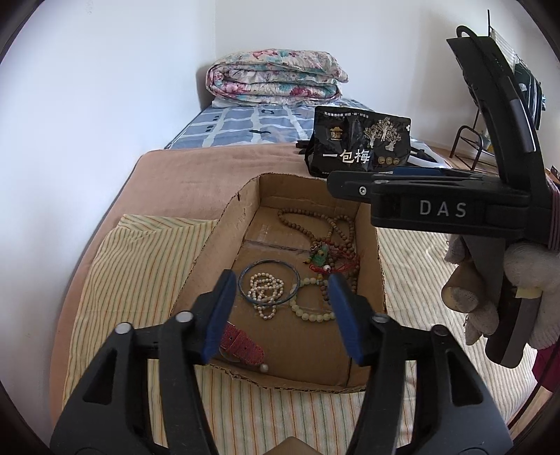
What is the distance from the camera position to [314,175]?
442 millimetres

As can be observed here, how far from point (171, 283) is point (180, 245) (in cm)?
6.3

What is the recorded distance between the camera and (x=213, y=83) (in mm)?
877

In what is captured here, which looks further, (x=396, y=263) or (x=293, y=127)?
(x=293, y=127)

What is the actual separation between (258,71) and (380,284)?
3.603 ft

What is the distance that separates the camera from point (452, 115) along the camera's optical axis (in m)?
1.467

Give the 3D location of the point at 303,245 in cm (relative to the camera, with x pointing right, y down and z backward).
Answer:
(3.0, 3.3, -28.6)

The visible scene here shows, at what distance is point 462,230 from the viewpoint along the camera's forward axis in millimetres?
68

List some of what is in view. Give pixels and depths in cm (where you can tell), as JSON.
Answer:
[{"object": "open cardboard box", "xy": [217, 227], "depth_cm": 22.9}, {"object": "dark bangle", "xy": [270, 282]}, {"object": "red watch strap", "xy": [242, 344], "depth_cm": 14.2}, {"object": "folded floral quilt", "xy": [277, 77], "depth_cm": 92.7}, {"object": "pale green bead bracelet", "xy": [312, 311]}, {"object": "brown blanket", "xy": [196, 168], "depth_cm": 45.1}]

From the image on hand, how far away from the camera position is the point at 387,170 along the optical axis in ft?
1.443

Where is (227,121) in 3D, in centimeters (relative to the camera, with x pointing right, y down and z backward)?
(-21.4, -39.6, -78.6)

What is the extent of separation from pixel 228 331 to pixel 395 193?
14.4 cm

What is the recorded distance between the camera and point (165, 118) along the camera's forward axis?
59.4 cm

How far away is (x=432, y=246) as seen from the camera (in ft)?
0.962

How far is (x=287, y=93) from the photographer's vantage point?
985mm

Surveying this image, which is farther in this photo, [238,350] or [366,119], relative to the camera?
[366,119]

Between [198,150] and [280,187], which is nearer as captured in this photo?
[280,187]

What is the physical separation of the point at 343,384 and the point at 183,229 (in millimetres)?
290
